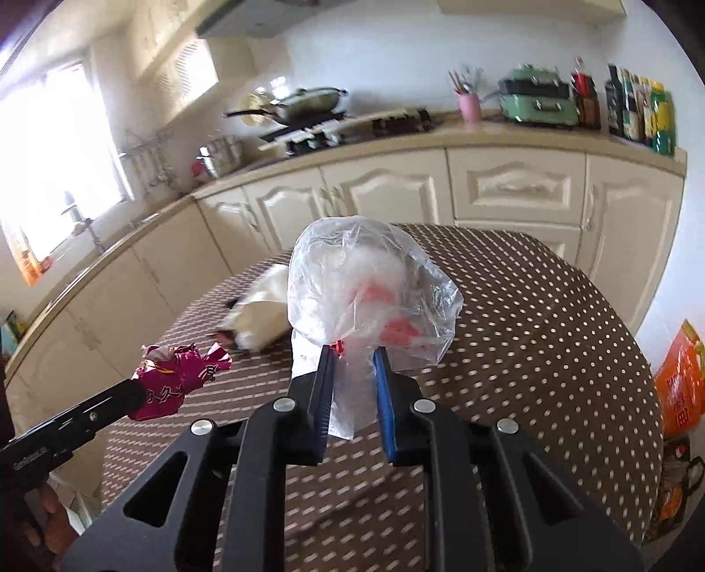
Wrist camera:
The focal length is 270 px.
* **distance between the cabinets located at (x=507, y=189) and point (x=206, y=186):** 136.2 cm
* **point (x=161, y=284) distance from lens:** 108.6 cm
